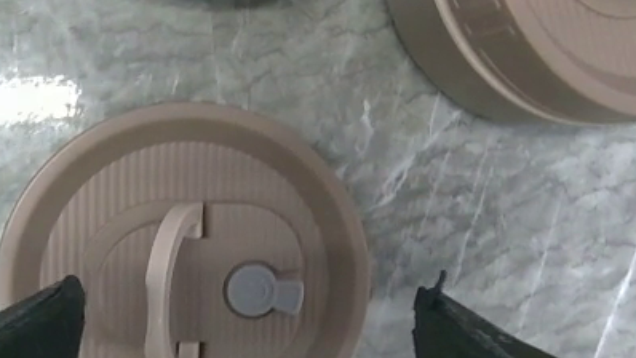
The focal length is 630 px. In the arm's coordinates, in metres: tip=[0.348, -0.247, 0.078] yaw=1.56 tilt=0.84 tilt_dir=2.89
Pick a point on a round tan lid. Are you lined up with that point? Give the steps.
Round tan lid: at (206, 232)
Where the gripper would land, going straight down: (213, 269)
Gap right in the picture ~ -0.002 m
Gap up in the picture ~ 0.011 m
Picture right, in the arm's axes = (cos(yaw), sin(yaw)) = (cos(1.56), sin(1.56)) = (0.011, 1.000)
Picture up, in the arm's axes = (-sin(yaw), cos(yaw)) = (-1.000, 0.011)
Move = gap right * picture right + gap up * picture up = -0.002 * (0.011, 1.000) + 0.011 * (-1.000, 0.011) = (-0.011, -0.002) m
New position = tip + move = (0.348, -0.247) + (-0.011, -0.002) = (0.337, -0.249) m
Length of the move = sqrt((-0.011)**2 + (-0.002)**2) = 0.011 m
Lined up (within 0.02 m)? 0.011 < 0.02, so yes
